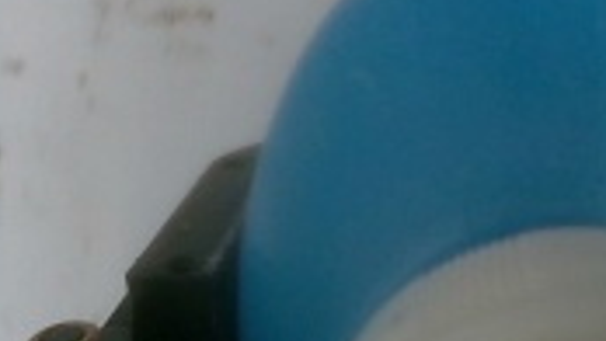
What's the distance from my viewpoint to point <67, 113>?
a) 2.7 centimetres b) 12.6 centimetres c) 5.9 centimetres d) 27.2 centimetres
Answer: d
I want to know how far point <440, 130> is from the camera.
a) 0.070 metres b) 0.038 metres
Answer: a
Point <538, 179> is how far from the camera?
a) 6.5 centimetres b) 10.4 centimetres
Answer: a
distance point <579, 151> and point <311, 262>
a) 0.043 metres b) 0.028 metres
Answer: b
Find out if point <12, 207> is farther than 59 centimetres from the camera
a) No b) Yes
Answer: a
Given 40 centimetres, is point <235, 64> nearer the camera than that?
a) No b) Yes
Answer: b
